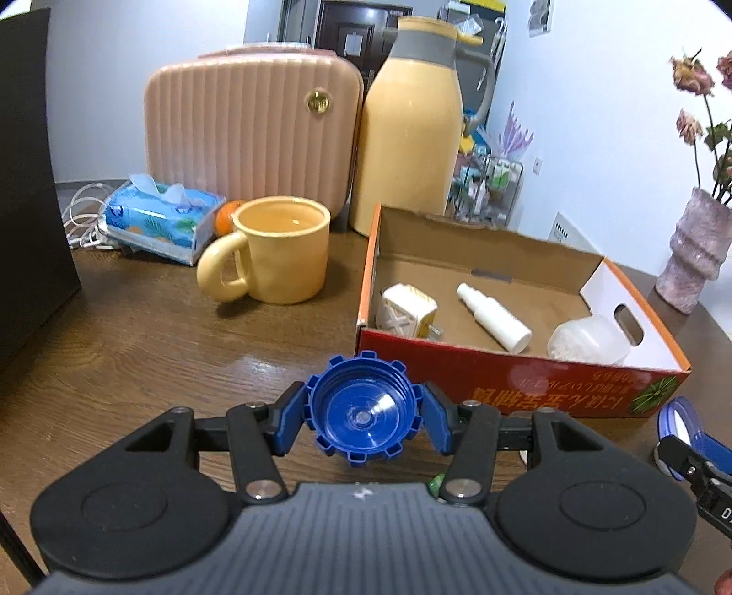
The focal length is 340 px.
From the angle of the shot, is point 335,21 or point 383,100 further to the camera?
point 335,21

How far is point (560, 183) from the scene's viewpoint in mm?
1366

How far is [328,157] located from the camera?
0.40m

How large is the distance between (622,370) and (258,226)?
0.37 m

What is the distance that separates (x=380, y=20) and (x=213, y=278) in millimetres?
4719

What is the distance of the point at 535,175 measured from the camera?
163.8 cm

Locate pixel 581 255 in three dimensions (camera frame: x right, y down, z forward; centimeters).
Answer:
(29.5, -6.8, 39.5)

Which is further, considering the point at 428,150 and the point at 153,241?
the point at 428,150

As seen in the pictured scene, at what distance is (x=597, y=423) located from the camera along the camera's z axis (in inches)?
9.79

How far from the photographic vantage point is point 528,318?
366 mm

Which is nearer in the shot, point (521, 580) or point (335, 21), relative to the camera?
point (521, 580)

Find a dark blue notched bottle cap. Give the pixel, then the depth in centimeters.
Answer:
(363,407), 15.0 centimeters

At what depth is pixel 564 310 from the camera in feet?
1.29

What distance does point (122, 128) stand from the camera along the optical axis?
2.19 meters

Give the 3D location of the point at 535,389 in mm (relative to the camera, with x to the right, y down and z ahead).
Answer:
(128, 63, 227)

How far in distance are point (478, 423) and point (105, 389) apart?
0.897ft

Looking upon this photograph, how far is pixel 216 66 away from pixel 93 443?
424mm

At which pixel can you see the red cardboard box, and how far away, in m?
(503, 379), 0.221 m

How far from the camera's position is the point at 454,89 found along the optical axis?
1.211 feet

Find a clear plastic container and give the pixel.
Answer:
(584, 340)

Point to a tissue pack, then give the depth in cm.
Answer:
(160, 219), 32.6 cm

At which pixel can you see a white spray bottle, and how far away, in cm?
(493, 316), 32.0 cm

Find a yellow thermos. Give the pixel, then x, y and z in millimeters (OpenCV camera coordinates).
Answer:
(412, 132), at (59, -213, 382)
